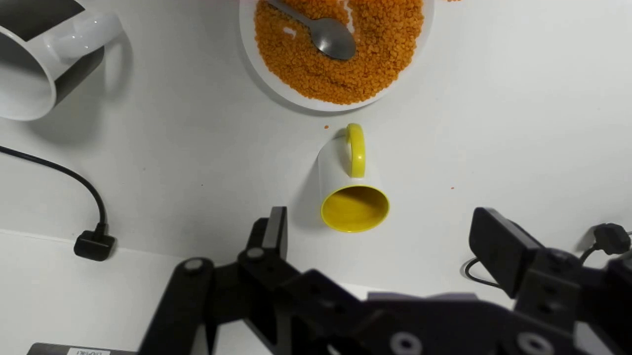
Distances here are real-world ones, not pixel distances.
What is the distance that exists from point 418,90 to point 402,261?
0.337m

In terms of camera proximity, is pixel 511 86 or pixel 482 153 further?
pixel 482 153

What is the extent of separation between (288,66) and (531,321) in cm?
33.3

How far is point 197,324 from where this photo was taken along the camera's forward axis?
0.274 feet

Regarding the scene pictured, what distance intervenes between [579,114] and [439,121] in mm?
172

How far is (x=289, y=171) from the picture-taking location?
485 mm

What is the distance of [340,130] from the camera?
439mm

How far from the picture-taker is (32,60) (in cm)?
35.1

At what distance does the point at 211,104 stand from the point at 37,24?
171 millimetres

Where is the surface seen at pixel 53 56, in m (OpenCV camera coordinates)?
(-0.210, -0.098, 0.285)

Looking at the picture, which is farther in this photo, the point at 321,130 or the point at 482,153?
the point at 482,153

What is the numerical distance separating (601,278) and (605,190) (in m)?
0.527

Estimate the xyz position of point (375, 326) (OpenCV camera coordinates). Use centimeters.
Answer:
(1.3, 3.2, 7.8)

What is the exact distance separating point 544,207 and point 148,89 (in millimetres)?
578

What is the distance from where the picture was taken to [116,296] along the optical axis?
554 millimetres

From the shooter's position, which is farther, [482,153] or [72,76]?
[482,153]

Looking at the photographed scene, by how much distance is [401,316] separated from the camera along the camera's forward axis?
89mm

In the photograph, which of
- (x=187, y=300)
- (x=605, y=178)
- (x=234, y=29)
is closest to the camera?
(x=187, y=300)

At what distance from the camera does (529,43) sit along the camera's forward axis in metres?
0.379

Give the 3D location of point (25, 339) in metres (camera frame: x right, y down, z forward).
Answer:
(-0.389, 0.216, 0.477)

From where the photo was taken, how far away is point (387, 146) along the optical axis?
18.22 inches

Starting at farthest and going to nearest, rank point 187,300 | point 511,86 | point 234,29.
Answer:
point 511,86 > point 234,29 > point 187,300

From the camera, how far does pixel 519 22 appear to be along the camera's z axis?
14.34 inches
